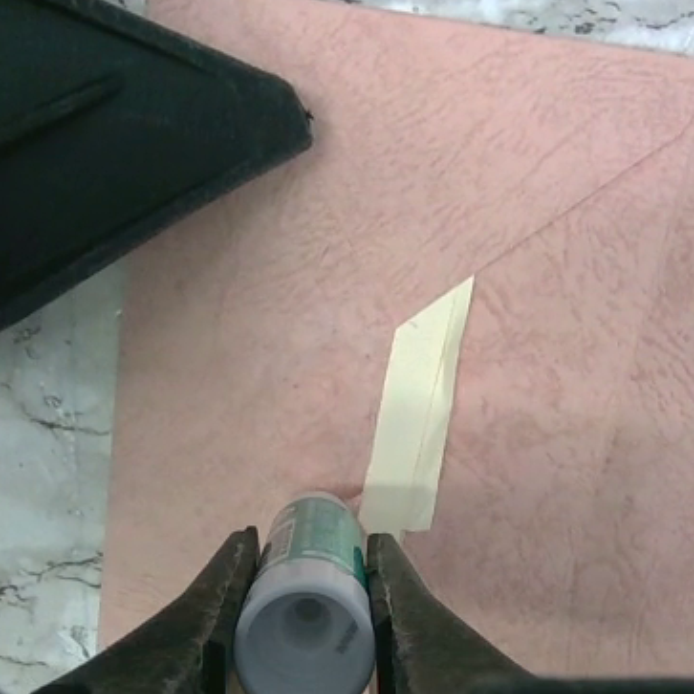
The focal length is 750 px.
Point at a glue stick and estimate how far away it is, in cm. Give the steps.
Location: (304, 641)
Endpoints: (243, 607), (368, 607)
Apparent span = 368 − 243 = 125 px
Actual span ≈ 1.8 cm
Distance from the camera = focal length × actual span ÷ apparent span = 750 × 1.8 ÷ 125 = 10.8 cm
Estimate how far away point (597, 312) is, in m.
0.156
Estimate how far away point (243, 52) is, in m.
0.147
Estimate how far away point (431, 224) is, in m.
0.154
